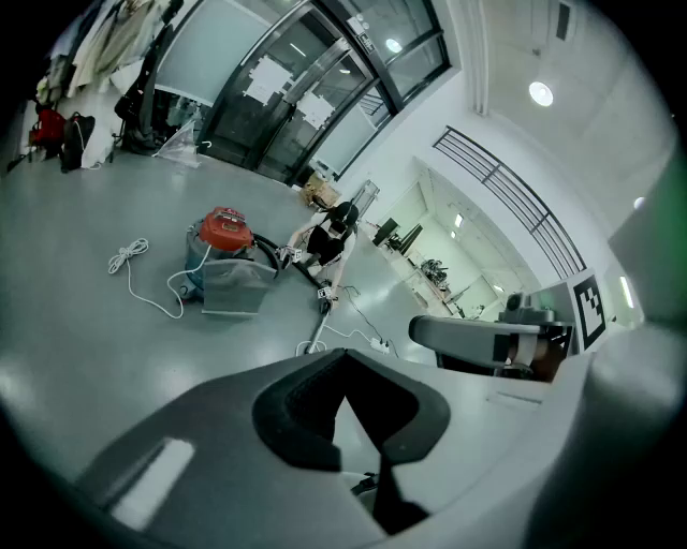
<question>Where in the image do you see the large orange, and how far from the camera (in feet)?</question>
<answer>I can't answer that: there isn't a large orange in the photo.</answer>
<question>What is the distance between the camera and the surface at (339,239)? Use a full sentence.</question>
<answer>The camera sees the surface at (339,239) at a depth of 4.4 ft.</answer>
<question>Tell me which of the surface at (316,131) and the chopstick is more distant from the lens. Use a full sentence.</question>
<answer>This image doesn't seem to have a chopstick in it.</answer>
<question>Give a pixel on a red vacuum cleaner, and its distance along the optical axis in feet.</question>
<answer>(225,232), 1.8 ft</answer>
